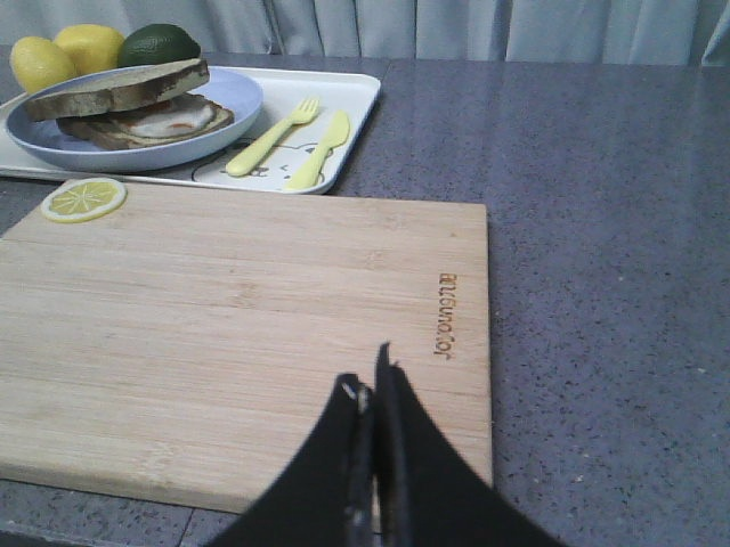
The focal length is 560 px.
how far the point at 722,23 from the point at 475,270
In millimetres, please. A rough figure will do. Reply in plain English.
The distance of the point at 722,23 from the point at 475,270 is about 538 millimeters.
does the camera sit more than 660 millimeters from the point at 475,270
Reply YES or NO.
NO
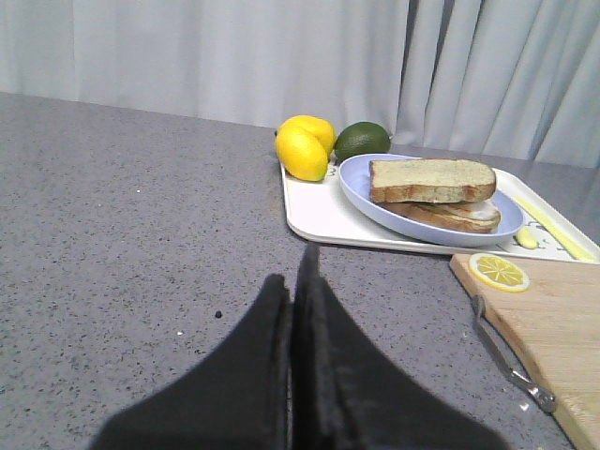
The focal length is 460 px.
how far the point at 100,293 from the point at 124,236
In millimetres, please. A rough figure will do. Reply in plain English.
The distance of the point at 100,293 from the point at 124,236 is about 82 millimeters.
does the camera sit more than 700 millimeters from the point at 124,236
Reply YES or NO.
NO
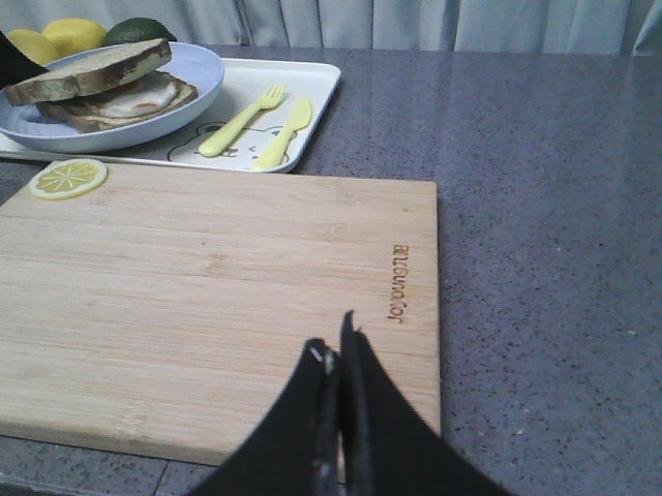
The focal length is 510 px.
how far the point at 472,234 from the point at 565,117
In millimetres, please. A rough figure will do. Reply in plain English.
The distance of the point at 472,234 from the point at 565,117 is about 240 millimeters.
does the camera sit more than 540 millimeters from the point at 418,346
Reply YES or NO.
NO
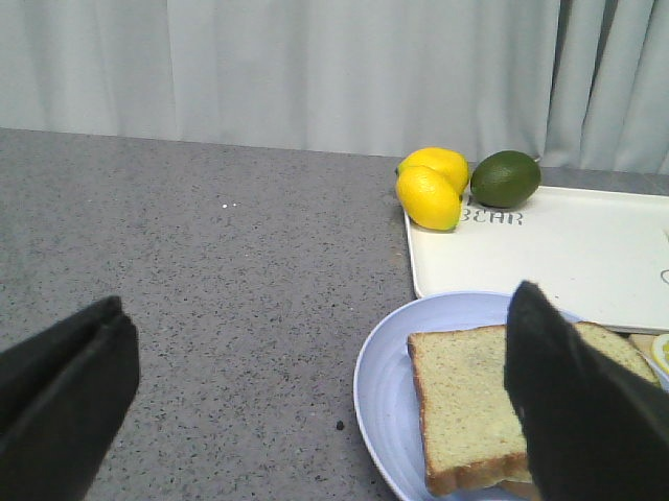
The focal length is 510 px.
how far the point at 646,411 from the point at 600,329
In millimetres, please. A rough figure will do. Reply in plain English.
The distance of the point at 646,411 from the point at 600,329 is about 329 millimeters.
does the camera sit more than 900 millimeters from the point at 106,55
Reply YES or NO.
NO
